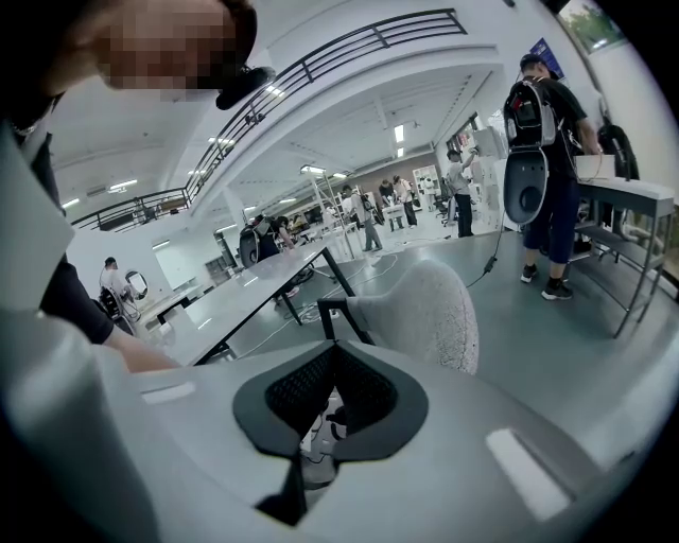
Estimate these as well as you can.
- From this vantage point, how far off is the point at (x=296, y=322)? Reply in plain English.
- The distance from the camera to the point at (x=296, y=322) is 157 cm.
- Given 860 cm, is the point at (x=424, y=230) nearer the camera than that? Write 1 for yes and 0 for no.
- 1
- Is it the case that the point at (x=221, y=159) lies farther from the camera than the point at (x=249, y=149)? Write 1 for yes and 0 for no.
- 1
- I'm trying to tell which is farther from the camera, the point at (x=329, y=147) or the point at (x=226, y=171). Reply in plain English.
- As for the point at (x=329, y=147) and the point at (x=226, y=171), the farther away is the point at (x=329, y=147).
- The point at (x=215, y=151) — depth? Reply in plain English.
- The point at (x=215, y=151) appears at a camera distance of 288 cm.
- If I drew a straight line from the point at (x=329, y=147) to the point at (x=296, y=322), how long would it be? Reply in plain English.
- The distance separating the point at (x=329, y=147) and the point at (x=296, y=322) is roughly 430 cm.
